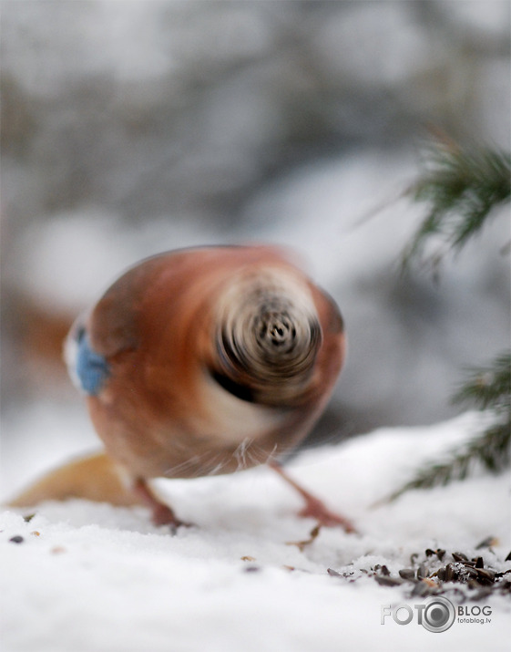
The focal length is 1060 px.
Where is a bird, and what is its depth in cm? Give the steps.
Pixel: (204, 370)
Endpoints: (18, 501), (324, 294)
Span in the image = sqrt((324 - 18)^2 + (501 - 294)^2) = 369 px
True span ≈ 17.0 cm
Depth = focal length * true span / span in the image = 1060 * 17.0 / 369 = 48.8 cm
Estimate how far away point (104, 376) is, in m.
0.538
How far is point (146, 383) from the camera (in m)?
0.503
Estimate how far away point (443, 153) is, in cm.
59.0
